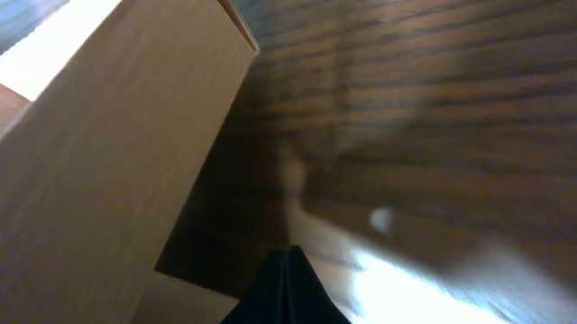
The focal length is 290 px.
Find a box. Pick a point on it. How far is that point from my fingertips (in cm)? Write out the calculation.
Where the fingertips would meet: at (285, 268), depth ≈ 9.5 cm
Box: at (105, 148), depth ≈ 5.6 cm
Ahead = object depth − fingertip depth = 5.6 − 9.5 = -3.9 cm
Right of the fingertips ≈ -3.5 cm
Down from the fingertips ≈ -3.7 cm
Total distance = √(ahead² + right² + down²) = √((-3.9)² + (-3.5)² + (-3.7)²) = 6.4 cm
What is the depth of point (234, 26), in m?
0.08
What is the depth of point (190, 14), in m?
0.07
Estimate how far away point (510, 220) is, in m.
0.08
